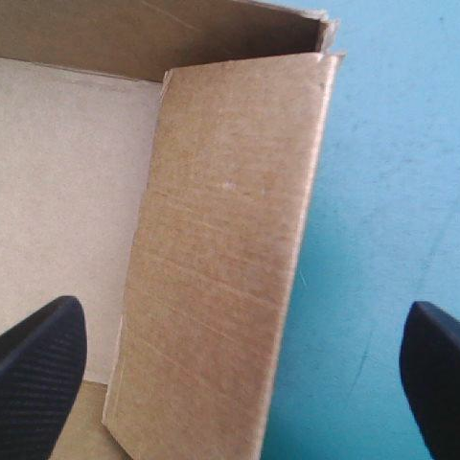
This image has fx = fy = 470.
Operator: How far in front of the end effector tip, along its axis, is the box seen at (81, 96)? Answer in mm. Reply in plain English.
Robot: In the gripper's forward direction, the gap from the tips to the box seen at (81, 96) measures 174 millimetres.
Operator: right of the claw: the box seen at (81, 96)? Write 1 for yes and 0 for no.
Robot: 0
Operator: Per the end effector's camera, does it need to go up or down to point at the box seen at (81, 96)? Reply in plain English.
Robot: For the fingers to point right at the box seen at (81, 96), the wrist-cam view says move up.
